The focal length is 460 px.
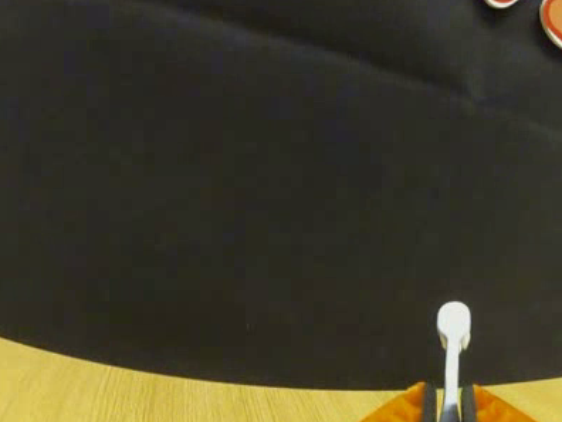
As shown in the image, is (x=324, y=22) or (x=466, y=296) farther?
(x=466, y=296)

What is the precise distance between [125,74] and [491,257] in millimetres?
370

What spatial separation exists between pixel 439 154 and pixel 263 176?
5.83 inches

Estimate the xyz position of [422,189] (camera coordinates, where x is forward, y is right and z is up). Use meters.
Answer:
(0.367, 0.118, 0.020)

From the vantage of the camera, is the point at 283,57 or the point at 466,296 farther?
the point at 466,296

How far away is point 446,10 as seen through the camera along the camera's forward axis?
0.322 m

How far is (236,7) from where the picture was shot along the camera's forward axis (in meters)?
0.308

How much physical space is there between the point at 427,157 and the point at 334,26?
0.144m

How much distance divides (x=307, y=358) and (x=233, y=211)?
0.167 metres

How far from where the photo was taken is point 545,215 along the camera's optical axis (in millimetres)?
394

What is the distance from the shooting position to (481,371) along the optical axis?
1.448 feet

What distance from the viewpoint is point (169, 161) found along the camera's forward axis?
13.18 inches

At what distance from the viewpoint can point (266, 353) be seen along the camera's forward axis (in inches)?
15.34

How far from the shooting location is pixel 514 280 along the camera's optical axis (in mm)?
410

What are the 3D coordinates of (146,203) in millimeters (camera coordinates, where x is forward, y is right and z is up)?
(341, -105, 5)

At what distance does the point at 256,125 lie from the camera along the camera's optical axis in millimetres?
336

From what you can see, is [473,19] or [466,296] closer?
[473,19]

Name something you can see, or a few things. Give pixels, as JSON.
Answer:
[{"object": "thin toothbrush", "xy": [453, 326]}]
